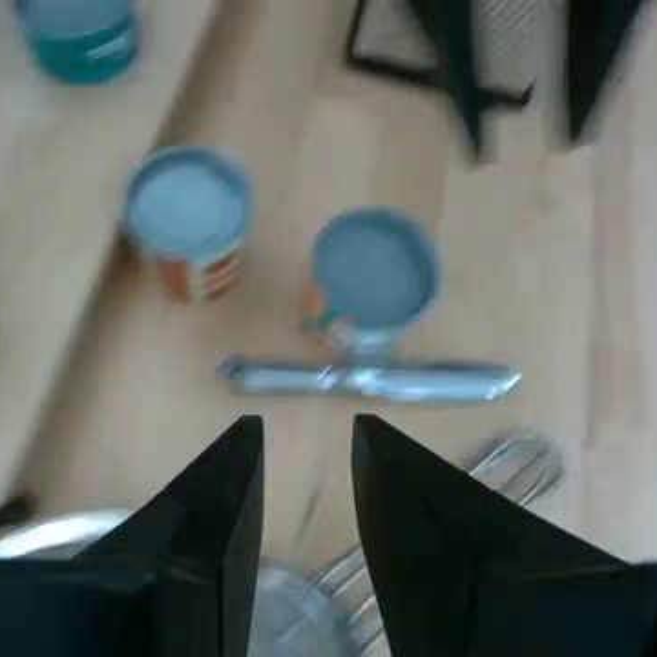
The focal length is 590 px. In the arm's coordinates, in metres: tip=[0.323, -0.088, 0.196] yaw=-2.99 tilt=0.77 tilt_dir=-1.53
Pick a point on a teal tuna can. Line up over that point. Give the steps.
Teal tuna can: pixel (81, 30)
Where the gripper would land: (229, 537)
Error right in the picture ≈ -0.088 m
Error up in the picture ≈ 0.241 m
Picture right, in the arm's axes = (cos(yaw), sin(yaw)) = (cos(-2.99), sin(-2.99)) = (-0.989, -0.151)
Picture up, in the arm's axes = (-sin(yaw), cos(yaw)) = (0.151, -0.989)
Move = error right × picture right + error up × picture up = -0.088 × (-0.989, -0.151) + 0.241 × (0.151, -0.989) = (0.123, -0.225) m
Target = tip + move = (0.323, -0.088) + (0.123, -0.225) = (0.446, -0.313) m
Distance to move = √(0.123² + (-0.225)²) = 0.256 m
Lined up to begin with (within 0.02 m)? 0.256 ≥ 0.02, so no
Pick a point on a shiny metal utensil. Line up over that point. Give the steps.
Shiny metal utensil: pixel (446, 382)
Where the gripper would land: (229, 537)
Error right in the picture ≈ 0.114 m
Error up in the picture ≈ 0.080 m
Picture right, in the arm's axes = (cos(yaw), sin(yaw)) = (cos(-2.99), sin(-2.99)) = (-0.989, -0.151)
Picture up, in the arm's axes = (-sin(yaw), cos(yaw)) = (0.151, -0.989)
Move = error right × picture right + error up × picture up = 0.114 × (-0.989, -0.151) + 0.080 × (0.151, -0.989) = (-0.101, -0.096) m
Target = tip + move = (0.323, -0.088) + (-0.101, -0.096) = (0.222, -0.184) m
Distance to move = √((-0.101)² + (-0.096)²) = 0.139 m
Lined up to begin with (within 0.02 m)? 0.139 ≥ 0.02, so no
